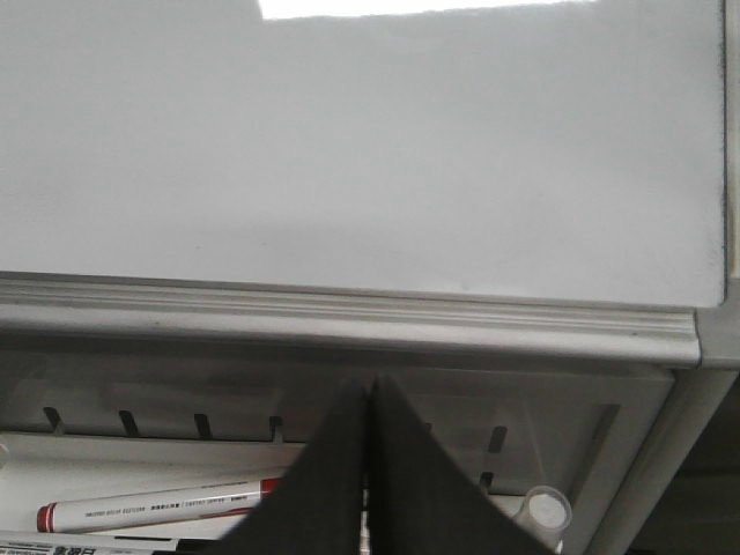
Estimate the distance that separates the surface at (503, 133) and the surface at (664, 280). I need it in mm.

Roughly 74 mm.

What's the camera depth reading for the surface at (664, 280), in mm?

Roughly 193 mm.

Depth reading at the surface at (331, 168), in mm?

Roughly 199 mm.

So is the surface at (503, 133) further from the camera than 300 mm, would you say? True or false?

False.

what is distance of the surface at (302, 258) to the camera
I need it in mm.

Roughly 197 mm.

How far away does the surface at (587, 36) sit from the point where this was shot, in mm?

Roughly 202 mm.

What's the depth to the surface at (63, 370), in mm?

Roughly 264 mm.

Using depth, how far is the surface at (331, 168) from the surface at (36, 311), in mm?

Roughly 111 mm.

